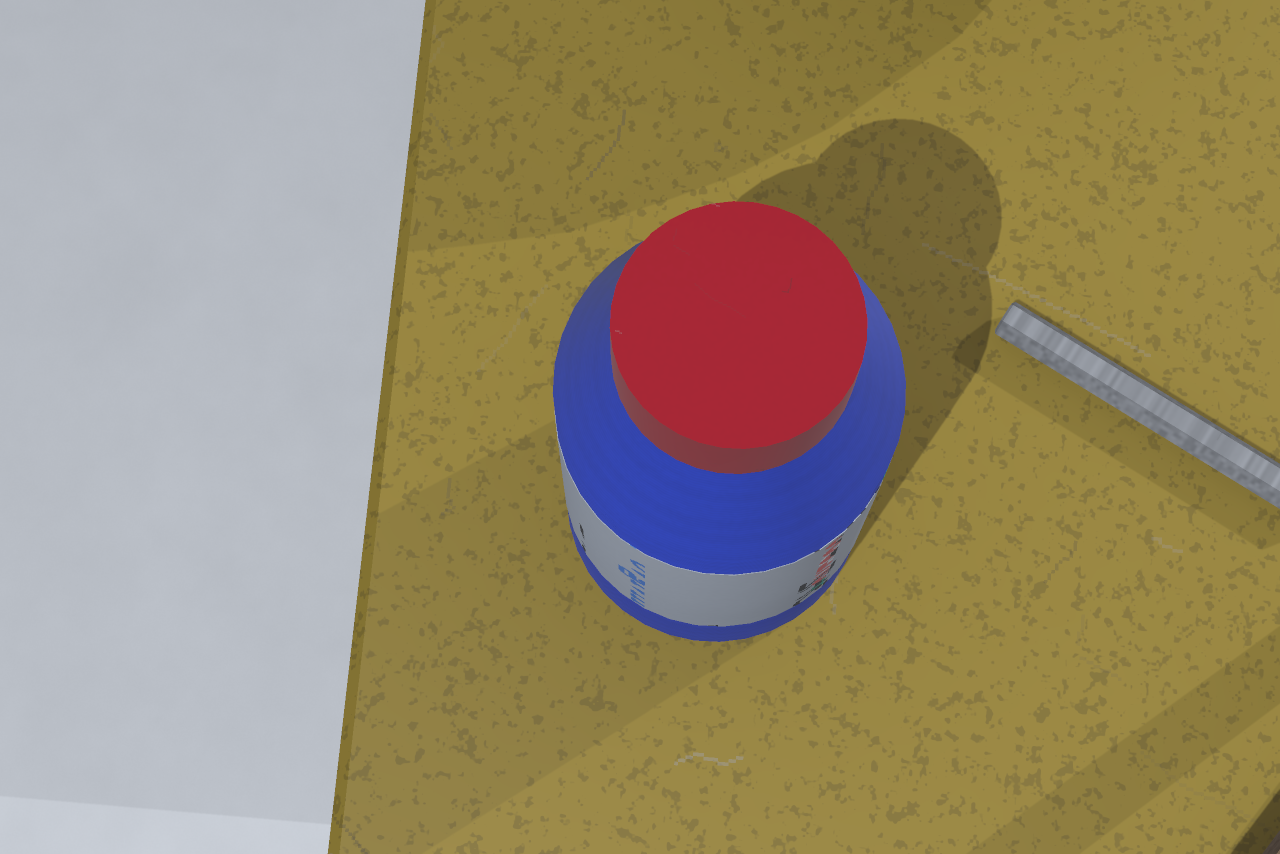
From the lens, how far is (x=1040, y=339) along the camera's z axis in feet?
1.229

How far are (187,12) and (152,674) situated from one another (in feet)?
1.136

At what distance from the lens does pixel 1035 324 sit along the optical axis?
37.5cm

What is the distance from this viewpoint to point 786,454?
287 mm

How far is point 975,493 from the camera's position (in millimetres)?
374

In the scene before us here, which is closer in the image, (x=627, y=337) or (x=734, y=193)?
(x=627, y=337)

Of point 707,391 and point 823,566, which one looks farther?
point 823,566

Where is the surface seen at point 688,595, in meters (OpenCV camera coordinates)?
(0.007, 0.023, 0.332)

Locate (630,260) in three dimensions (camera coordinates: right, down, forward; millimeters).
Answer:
(-1, -19, 284)

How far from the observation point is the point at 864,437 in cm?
30.1

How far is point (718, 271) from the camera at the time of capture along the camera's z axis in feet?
0.932

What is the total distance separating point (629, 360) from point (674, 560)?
0.039m

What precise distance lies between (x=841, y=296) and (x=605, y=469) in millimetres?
40

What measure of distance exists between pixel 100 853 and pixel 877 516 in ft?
2.827

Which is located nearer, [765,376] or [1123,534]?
[765,376]

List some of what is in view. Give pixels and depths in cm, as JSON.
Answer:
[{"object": "bottle", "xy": [725, 420], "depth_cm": 28.0}]

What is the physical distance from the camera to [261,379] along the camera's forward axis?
1.217m

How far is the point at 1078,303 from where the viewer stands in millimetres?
382
